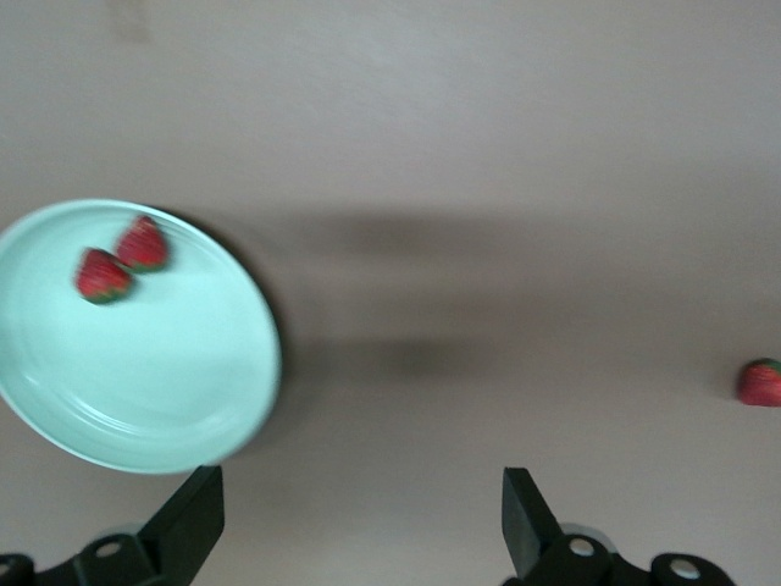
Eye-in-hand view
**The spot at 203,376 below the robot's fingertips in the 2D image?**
No.

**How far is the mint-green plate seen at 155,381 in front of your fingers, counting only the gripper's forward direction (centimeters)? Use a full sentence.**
Only counting the approach direction, the mint-green plate seen at 155,381 is forward of the fingertip plane by 18.1cm.

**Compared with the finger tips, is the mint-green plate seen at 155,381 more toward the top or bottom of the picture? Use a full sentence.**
The mint-green plate seen at 155,381 is nearer the top of the picture than the finger tips.

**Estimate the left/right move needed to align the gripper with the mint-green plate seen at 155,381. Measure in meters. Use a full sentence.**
In the left-right direction, the mint-green plate seen at 155,381 is displaced from the claw by 0.166m to the left.

